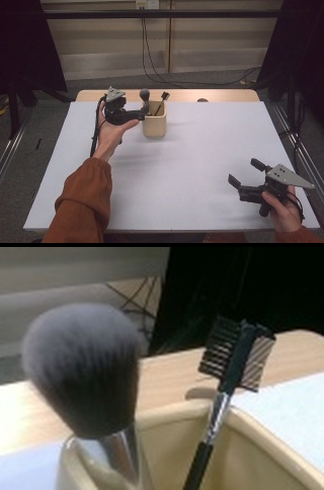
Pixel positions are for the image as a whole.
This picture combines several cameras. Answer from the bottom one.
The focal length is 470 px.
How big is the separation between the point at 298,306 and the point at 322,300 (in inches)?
2.96

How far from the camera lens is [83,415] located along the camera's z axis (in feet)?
0.426

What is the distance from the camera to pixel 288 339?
1.949 feet

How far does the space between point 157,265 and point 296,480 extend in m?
1.731

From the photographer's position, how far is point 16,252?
4.690 ft

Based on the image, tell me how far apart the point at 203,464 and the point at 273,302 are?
1271 mm

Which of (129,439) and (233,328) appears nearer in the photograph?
(129,439)

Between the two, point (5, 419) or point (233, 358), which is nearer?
point (233, 358)

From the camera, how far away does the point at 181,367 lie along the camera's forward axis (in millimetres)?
478

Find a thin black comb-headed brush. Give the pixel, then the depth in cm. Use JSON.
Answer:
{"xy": [235, 354], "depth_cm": 18.3}

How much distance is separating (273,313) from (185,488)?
1275mm

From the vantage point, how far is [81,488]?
0.133m

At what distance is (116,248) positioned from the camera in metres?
1.680

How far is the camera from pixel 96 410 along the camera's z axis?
12.9 centimetres

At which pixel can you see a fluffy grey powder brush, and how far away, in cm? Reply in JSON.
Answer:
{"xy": [83, 365], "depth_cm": 12.5}

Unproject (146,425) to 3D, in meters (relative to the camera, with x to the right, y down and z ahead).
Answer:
(-0.006, 0.021, 0.174)

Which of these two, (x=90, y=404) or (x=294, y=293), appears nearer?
(x=90, y=404)

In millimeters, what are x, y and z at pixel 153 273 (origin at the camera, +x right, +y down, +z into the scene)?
(-42, -355, 1863)

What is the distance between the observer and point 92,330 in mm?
129
